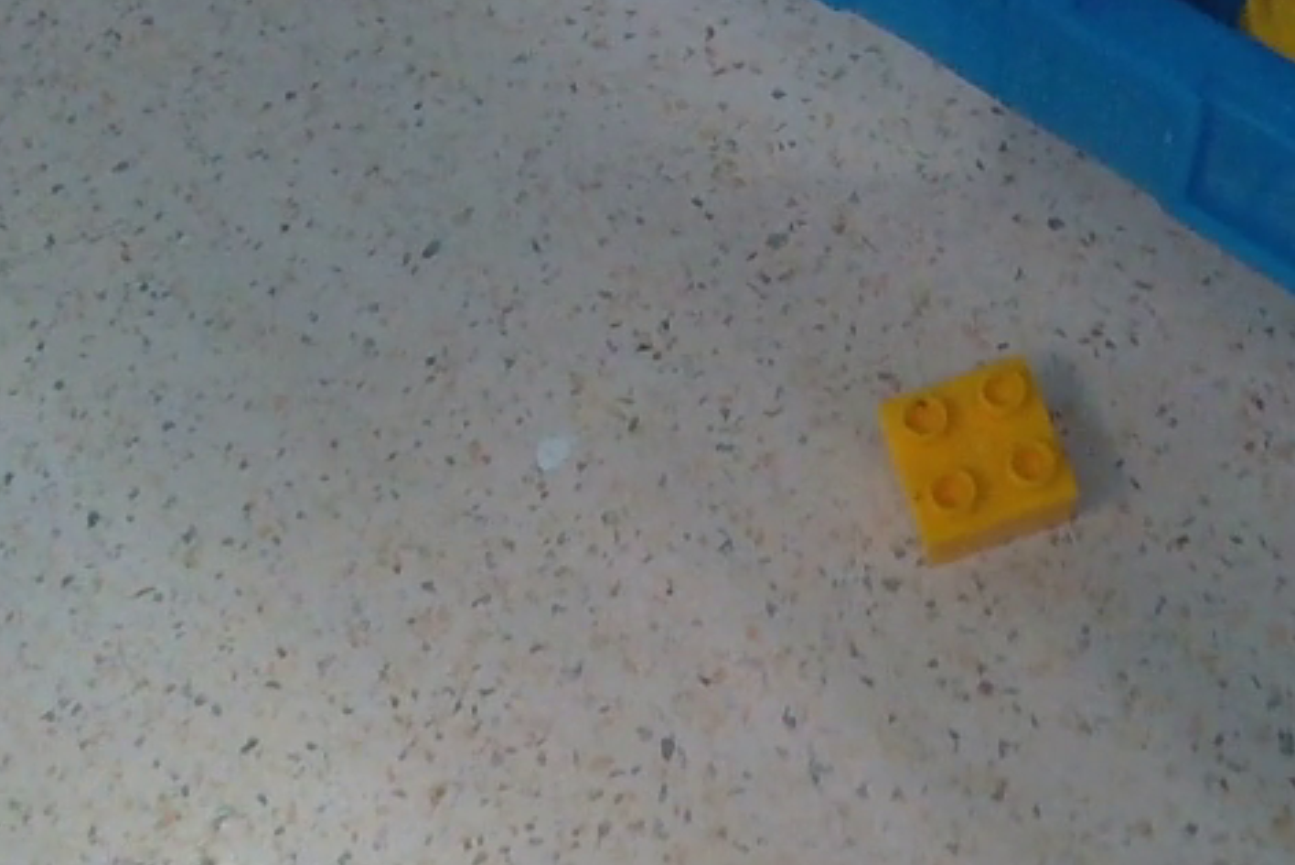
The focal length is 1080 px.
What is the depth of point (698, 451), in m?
0.240
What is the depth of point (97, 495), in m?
0.260
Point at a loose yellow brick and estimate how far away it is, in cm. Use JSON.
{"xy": [978, 457], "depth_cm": 21.0}
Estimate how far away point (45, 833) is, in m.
0.243
